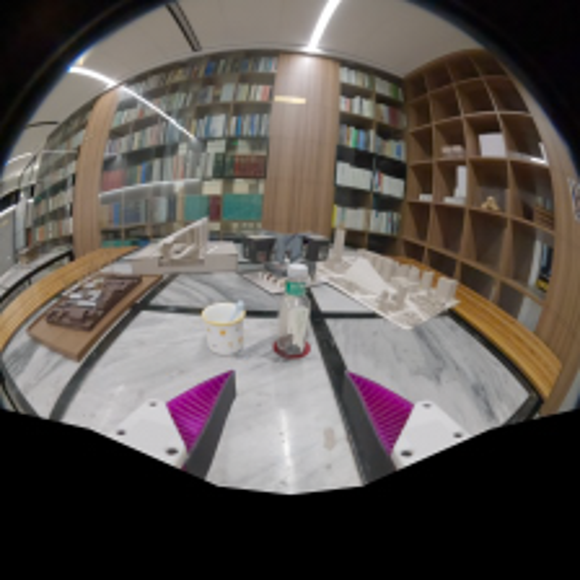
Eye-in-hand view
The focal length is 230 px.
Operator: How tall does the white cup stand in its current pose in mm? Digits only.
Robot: 91
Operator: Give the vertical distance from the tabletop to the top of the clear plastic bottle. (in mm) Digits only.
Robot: 203
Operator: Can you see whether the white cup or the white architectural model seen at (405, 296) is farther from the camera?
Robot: white architectural model
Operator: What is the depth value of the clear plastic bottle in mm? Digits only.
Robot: 458
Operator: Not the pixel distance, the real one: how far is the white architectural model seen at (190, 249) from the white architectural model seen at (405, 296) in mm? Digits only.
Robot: 954
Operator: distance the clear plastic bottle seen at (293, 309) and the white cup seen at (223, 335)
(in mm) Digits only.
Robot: 159
